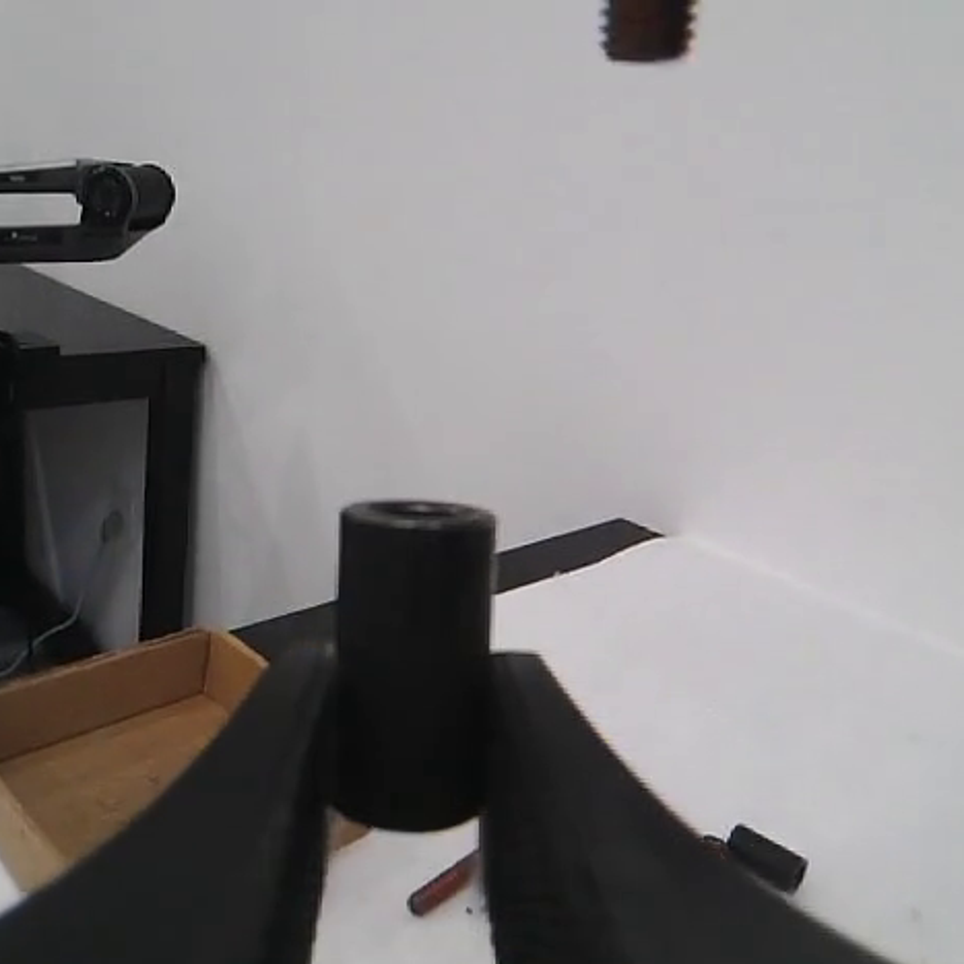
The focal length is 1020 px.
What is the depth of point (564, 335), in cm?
96.9
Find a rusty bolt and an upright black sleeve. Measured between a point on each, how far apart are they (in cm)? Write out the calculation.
Rusty bolt: pixel (444, 884), depth ~ 45.7 cm
Upright black sleeve: pixel (413, 620), depth ~ 10.7 cm
Offset in the image plane ~ 17.6 cm
Depth offset = 45.7 - 10.7 = 35.0 cm
Total distance = sqrt(offset in the image plane**2 + depth offset**2) = sqrt(17.6**2 + 35.0**2) = 39.2 cm
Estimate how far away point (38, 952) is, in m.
0.060
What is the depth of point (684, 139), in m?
0.831
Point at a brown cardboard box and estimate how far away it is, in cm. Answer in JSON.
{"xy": [79, 696], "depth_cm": 54.2}
